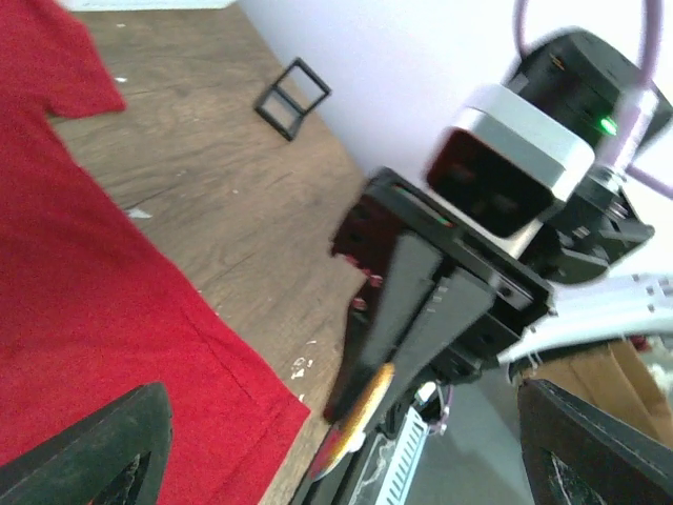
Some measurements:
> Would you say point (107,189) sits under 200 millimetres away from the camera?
No.
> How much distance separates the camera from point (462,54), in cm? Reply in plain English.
The distance from the camera to point (462,54) is 64.2 centimetres.
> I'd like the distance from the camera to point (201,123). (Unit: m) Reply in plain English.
The distance from the camera to point (201,123) is 0.501 metres.
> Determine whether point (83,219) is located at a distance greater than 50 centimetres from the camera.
No.
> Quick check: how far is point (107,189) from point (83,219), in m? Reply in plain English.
The straight-line distance between point (107,189) and point (83,219) is 0.044 metres.
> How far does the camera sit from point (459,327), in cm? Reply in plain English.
Measured from the camera, point (459,327) is 16.1 centimetres away.
